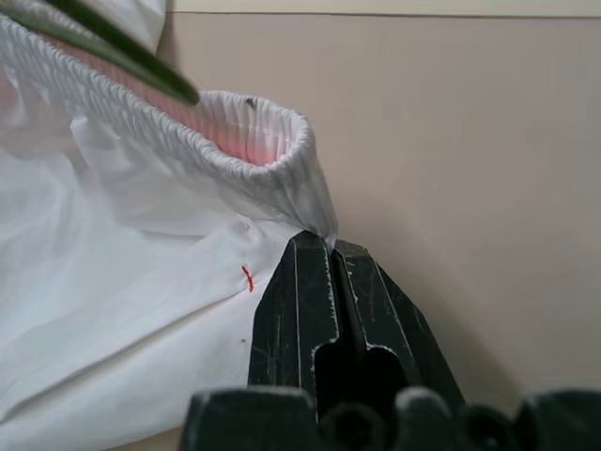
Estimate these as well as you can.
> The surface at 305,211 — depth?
The surface at 305,211 sits about 82 millimetres away.
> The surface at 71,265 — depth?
The surface at 71,265 sits about 193 millimetres away.
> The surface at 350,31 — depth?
The surface at 350,31 sits about 239 millimetres away.
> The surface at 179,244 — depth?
The surface at 179,244 sits about 163 millimetres away.
